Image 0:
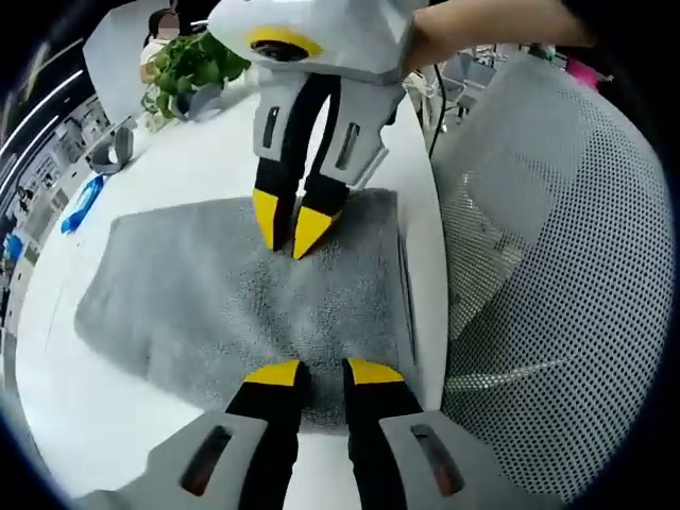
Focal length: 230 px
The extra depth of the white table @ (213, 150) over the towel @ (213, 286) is 143 mm.
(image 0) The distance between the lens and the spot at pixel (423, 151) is 256 mm.
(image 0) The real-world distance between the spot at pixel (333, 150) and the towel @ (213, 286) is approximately 127 mm.
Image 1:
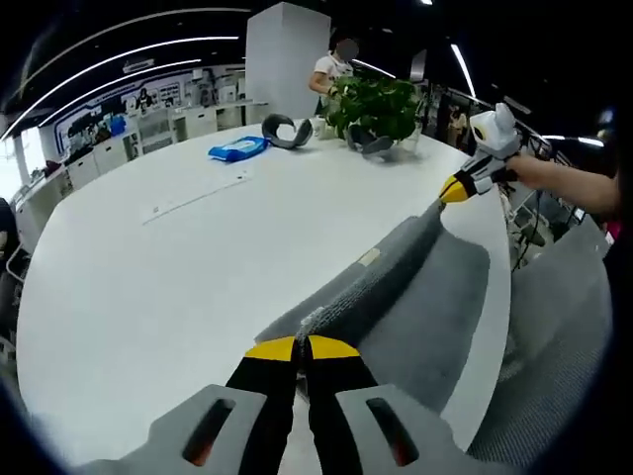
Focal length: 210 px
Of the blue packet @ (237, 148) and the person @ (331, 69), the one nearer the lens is the blue packet.
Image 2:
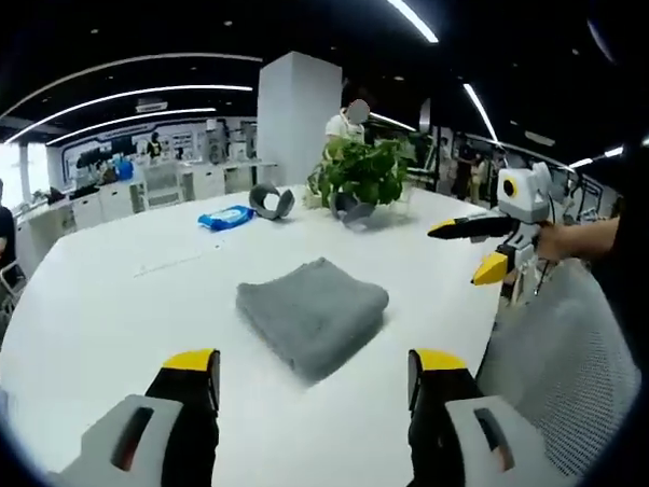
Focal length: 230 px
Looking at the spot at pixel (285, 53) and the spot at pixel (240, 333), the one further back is the spot at pixel (285, 53).
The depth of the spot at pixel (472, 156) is 4196 mm.
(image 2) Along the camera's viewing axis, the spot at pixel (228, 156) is 3344 mm out.
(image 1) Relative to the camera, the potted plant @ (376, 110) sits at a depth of 580 mm.
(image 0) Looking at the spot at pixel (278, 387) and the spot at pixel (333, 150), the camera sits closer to the spot at pixel (278, 387).
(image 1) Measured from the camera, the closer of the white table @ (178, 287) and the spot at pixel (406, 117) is the white table @ (178, 287).
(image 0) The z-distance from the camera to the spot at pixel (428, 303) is 150 mm.
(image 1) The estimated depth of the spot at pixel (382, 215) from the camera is 369 mm.
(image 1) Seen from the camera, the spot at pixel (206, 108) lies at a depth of 2089 mm.
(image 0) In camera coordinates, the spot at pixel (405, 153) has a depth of 252 mm.
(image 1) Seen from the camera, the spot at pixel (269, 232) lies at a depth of 307 mm.
